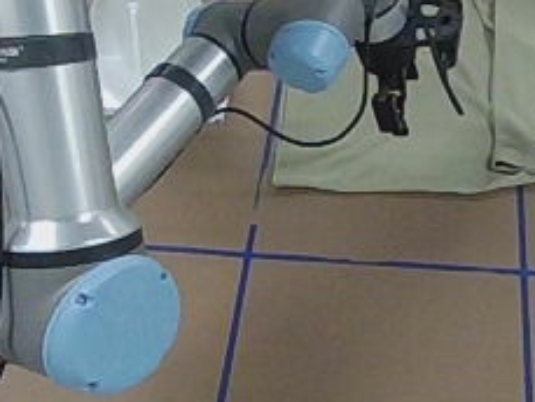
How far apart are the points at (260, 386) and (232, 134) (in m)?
0.46
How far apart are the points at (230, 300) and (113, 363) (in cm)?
52.4
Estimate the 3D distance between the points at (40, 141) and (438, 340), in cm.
64.9
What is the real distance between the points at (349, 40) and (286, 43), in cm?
6.8
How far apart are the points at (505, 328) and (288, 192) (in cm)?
39.1
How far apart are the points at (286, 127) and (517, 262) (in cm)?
43.9
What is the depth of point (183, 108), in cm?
89.7
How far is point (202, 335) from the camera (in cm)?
117.4
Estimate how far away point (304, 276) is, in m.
1.23
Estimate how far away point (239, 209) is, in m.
1.30
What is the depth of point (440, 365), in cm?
114.5
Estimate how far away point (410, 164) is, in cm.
135.0
